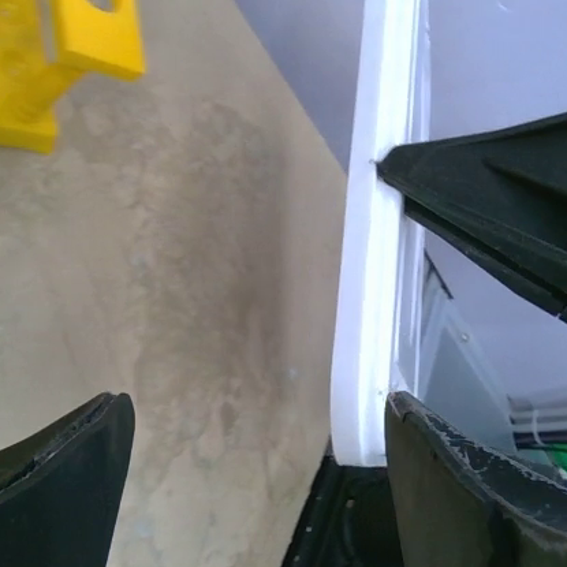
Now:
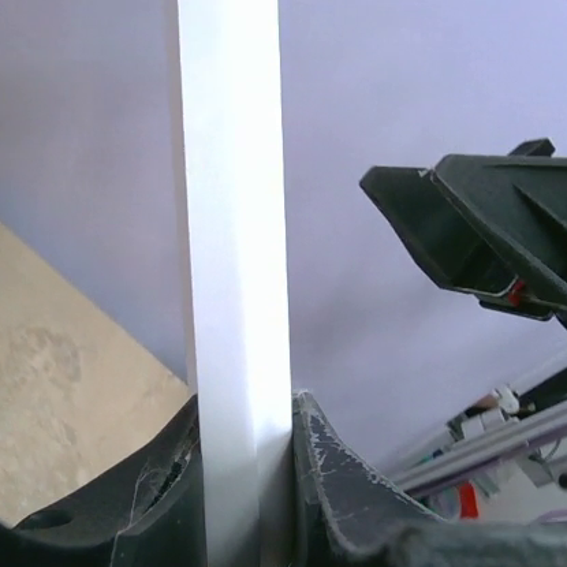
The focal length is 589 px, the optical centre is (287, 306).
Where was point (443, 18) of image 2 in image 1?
out of view
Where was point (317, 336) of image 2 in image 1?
out of view
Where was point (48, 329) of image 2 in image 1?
[239, 113]
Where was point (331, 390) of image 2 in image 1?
hidden
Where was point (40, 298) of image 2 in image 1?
[234, 67]
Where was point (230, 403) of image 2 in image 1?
moved
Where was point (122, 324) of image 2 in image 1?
[320, 133]
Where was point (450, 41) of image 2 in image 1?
out of view
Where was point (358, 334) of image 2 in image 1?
out of view
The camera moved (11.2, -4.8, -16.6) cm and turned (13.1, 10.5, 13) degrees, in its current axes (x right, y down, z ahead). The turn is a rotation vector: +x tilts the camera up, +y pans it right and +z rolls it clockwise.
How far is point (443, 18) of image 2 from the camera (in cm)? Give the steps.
Match in image 1: out of view, so can't triangulate
Depth by eye ≈ 51.3 cm
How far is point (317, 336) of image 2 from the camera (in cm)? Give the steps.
Match in image 1: out of view, so can't triangulate
Depth by eye ≈ 73.3 cm
